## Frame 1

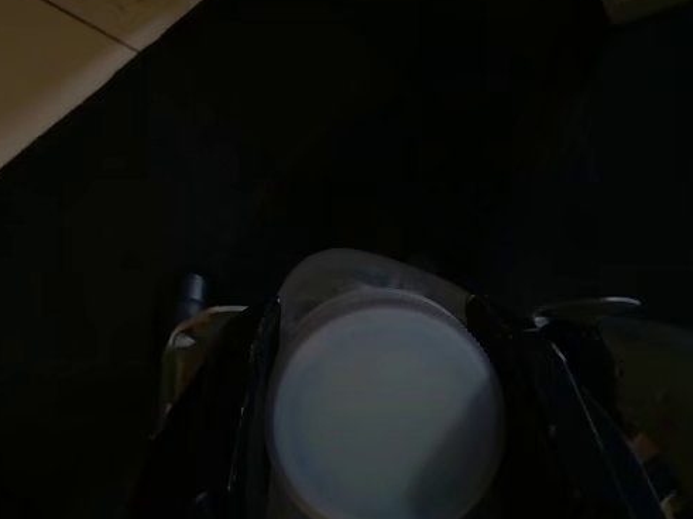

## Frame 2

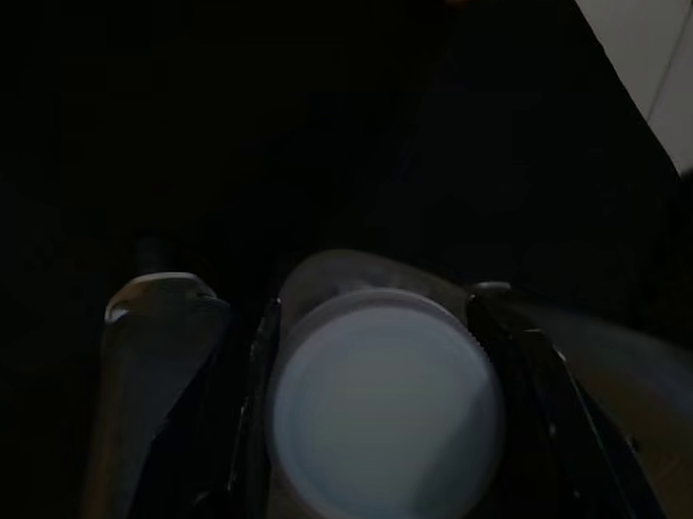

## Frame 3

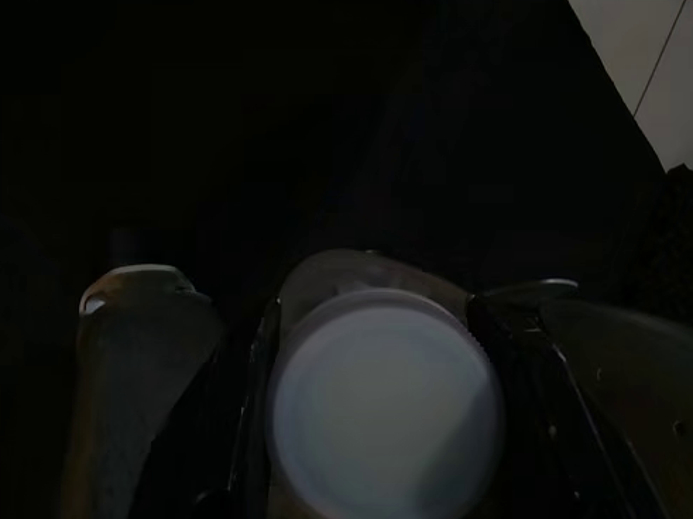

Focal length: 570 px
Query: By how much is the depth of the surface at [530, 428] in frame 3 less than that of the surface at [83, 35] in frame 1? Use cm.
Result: 43.3 cm
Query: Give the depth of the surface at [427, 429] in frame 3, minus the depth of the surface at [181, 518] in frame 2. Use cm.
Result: 2.2 cm
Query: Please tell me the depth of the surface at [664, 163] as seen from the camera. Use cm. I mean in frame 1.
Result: 77.2 cm
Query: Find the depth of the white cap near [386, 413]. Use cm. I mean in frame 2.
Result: 8.3 cm
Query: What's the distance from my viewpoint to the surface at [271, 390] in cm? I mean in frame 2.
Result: 8.2 cm
